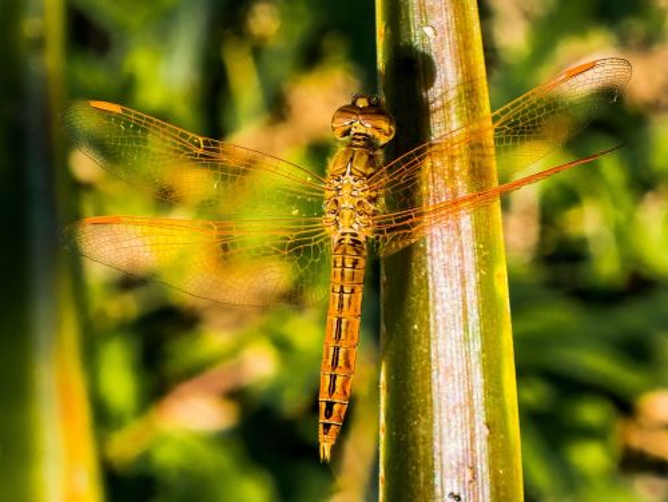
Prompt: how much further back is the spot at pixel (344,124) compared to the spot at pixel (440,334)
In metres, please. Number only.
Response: 0.022

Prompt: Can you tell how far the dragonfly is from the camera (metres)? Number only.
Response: 0.095

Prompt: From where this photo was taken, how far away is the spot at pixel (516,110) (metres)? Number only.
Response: 0.084

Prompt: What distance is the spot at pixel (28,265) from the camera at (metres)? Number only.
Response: 0.071

